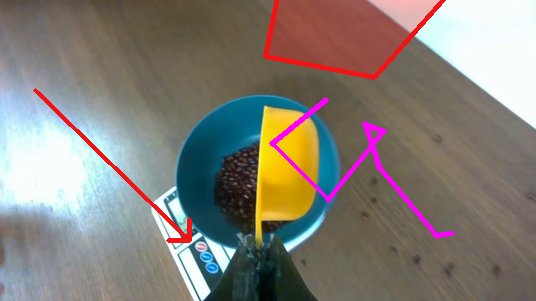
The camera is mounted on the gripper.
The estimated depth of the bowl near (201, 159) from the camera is 12.8 inches.
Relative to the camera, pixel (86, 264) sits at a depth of 14.3 inches.
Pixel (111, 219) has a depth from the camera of 15.1 inches.
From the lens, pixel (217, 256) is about 12.8 inches away.
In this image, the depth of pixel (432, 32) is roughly 16.2 inches.
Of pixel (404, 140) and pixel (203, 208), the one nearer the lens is pixel (203, 208).
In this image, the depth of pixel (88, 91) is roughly 19.1 inches.
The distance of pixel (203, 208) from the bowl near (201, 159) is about 2.3 inches.
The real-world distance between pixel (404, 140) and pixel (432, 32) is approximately 7.1 inches.
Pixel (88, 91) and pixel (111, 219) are 9.8 inches apart.
